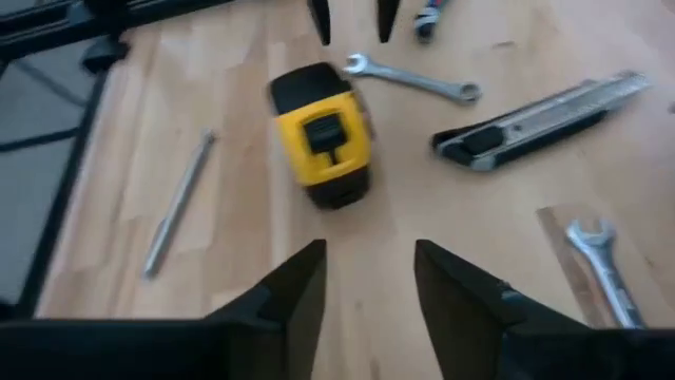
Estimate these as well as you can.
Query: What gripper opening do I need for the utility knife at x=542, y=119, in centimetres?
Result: About 3.2 cm
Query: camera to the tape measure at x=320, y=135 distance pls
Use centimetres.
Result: About 19.2 cm
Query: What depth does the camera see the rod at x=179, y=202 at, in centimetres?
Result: About 27.0 cm
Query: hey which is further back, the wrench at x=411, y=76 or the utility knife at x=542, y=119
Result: The wrench
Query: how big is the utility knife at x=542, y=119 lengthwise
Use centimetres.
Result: About 14.7 cm
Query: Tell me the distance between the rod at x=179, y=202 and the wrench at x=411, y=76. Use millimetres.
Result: About 216 mm
